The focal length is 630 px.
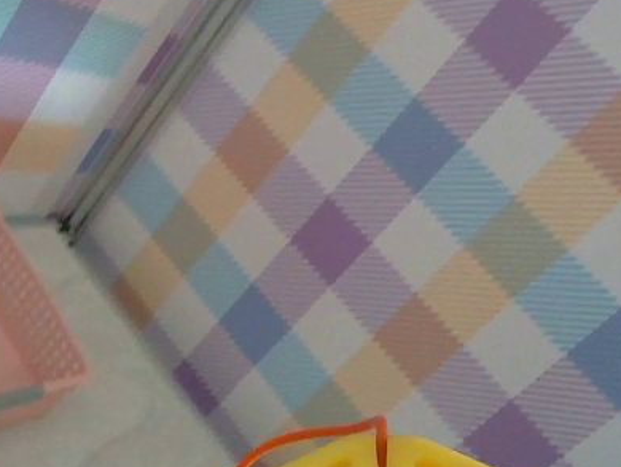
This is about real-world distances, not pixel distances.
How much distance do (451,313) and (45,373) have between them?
48.4 centimetres

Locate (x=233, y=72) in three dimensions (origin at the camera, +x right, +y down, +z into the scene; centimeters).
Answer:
(-10.8, -22.8, 90.4)

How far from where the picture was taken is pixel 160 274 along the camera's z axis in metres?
0.994

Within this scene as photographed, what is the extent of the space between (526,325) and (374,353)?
205mm

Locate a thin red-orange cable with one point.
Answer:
(298,439)

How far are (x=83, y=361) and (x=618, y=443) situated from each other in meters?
0.614

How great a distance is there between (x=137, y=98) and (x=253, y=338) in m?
0.388

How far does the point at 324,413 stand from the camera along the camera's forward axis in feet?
2.853

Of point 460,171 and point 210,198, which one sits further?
point 210,198

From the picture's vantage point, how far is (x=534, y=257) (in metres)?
0.715

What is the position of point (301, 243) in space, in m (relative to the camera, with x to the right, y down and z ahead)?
(-0.010, 0.013, 0.869)

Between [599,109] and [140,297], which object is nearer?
[599,109]

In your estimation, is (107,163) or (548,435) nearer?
(548,435)

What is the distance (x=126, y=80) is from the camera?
0.902m

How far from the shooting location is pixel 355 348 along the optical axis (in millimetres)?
839

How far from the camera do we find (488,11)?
0.719 metres

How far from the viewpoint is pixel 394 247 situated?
802 millimetres

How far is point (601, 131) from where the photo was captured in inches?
26.27
